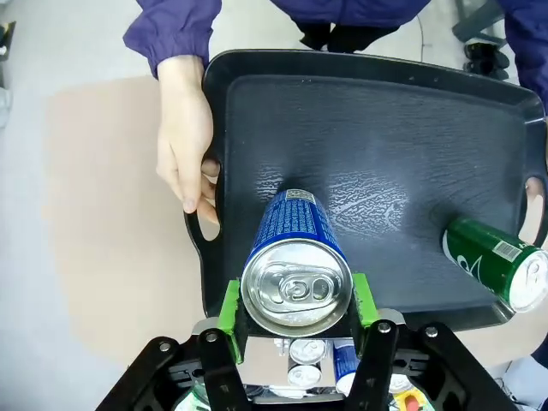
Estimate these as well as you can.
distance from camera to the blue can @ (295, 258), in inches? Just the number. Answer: 5.4
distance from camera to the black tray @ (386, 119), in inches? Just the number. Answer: 11.3
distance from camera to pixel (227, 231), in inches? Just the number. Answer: 12.6
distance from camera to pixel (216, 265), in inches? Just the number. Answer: 12.4
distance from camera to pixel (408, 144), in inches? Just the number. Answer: 11.4
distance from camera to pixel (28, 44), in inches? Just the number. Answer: 49.8
